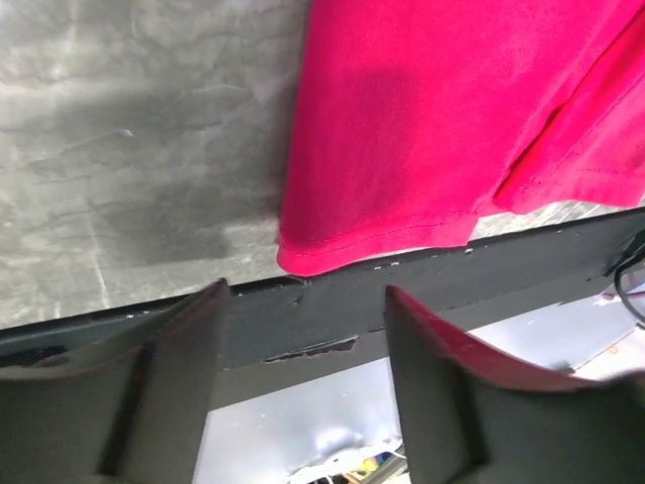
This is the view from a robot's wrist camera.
What's the approach distance from the fingertips to the cloth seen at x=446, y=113, in mm? Leave out the unit.
=> 45
teleop check: sideways distance from claw to the cloth, in mm?
=> right by 50
